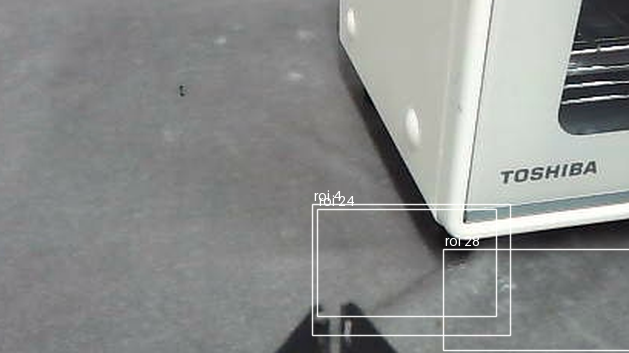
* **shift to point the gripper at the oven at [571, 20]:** Right by 0.08 m and up by 0.03 m.
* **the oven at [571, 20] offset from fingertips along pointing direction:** 0.13 m.
